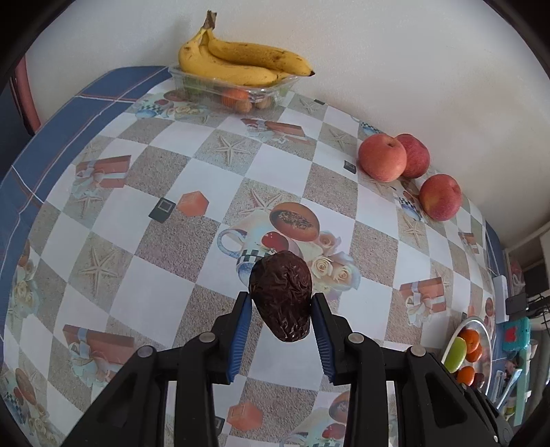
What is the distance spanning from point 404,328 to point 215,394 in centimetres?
20.9

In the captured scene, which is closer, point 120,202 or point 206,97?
point 120,202

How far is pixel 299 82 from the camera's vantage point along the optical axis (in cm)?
31.2

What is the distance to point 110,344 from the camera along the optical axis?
0.124 meters

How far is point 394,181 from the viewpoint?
29.8cm

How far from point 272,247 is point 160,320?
4.78 inches

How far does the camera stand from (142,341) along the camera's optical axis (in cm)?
13.6

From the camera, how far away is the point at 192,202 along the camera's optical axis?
19.4 cm

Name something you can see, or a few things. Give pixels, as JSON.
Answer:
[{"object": "clear tray", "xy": [233, 92]}]

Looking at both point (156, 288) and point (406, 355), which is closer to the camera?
point (406, 355)

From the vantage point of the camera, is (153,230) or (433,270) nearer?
(153,230)

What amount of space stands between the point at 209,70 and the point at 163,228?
0.227 m

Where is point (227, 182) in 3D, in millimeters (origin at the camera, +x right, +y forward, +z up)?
(-54, 212, 63)

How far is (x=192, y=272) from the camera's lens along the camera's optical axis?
6.76 inches

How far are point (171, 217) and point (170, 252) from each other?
35 millimetres

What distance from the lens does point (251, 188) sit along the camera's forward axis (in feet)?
0.708

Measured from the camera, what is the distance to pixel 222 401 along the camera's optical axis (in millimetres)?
133

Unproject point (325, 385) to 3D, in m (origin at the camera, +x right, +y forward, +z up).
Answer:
(0.043, 0.158, -0.132)
